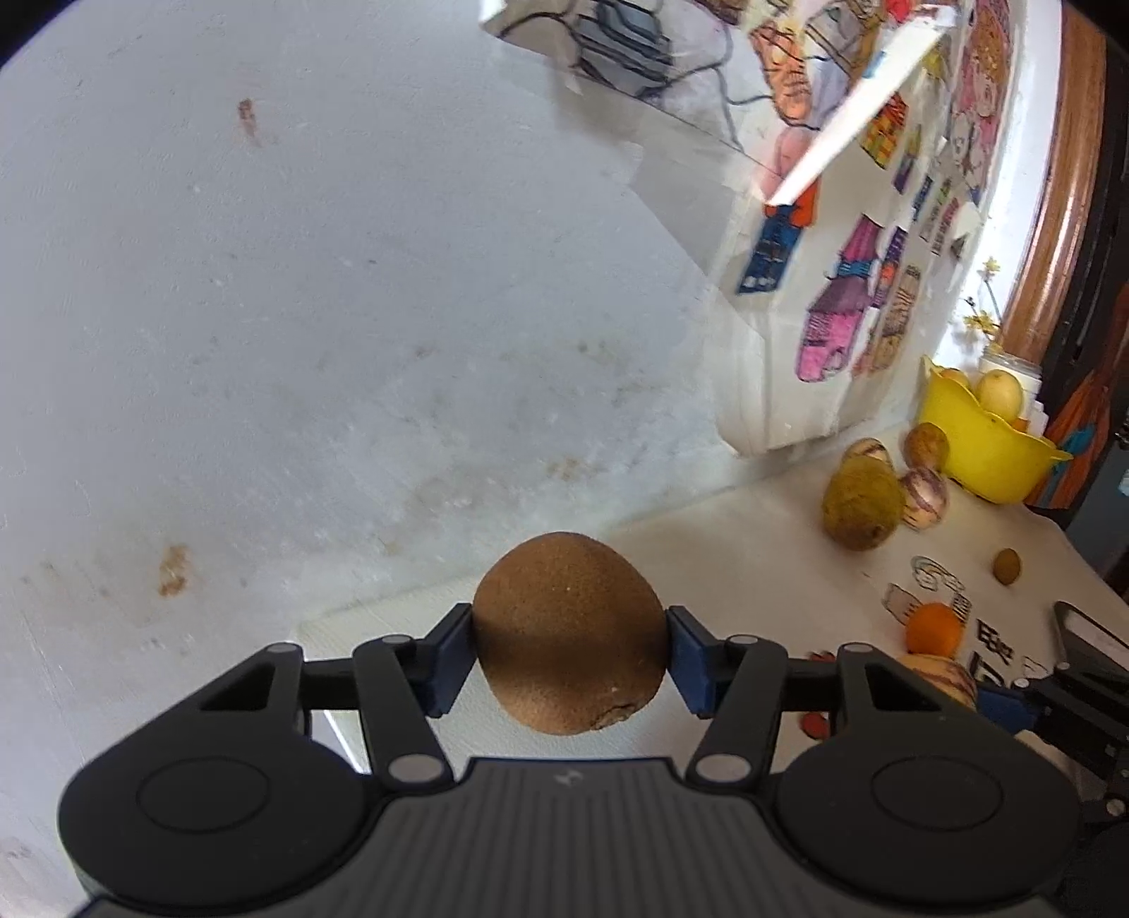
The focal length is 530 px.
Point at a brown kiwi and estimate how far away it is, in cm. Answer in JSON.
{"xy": [570, 626], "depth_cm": 12.5}
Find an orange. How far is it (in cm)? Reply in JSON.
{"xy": [935, 629], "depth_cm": 21.0}
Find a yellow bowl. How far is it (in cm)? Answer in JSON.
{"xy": [993, 460], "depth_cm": 40.7}
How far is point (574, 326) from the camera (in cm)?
16.8
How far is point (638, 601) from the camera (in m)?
0.134
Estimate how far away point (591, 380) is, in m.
0.188
